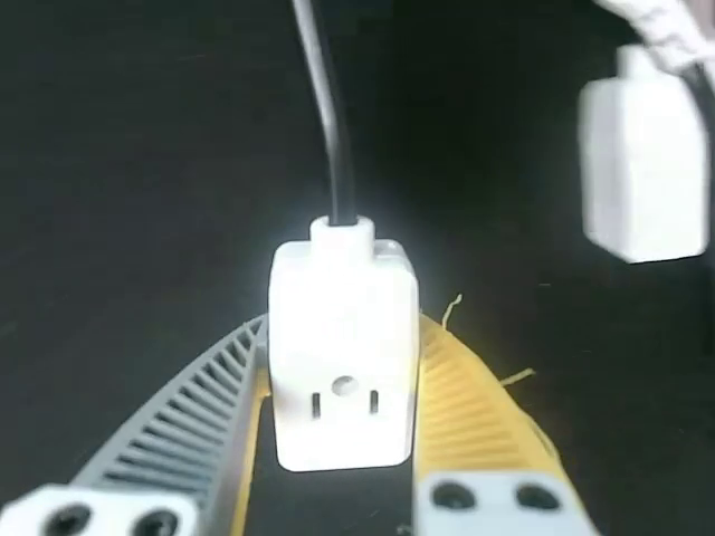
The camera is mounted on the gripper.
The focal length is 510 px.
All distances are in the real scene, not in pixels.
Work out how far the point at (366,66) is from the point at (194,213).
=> I get 7.2 cm.
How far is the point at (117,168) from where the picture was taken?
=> It's about 16.0 cm away.
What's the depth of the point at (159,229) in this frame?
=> Approximately 16.9 cm.
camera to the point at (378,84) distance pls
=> 15.0 cm.
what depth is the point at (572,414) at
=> Close to 19.5 cm.
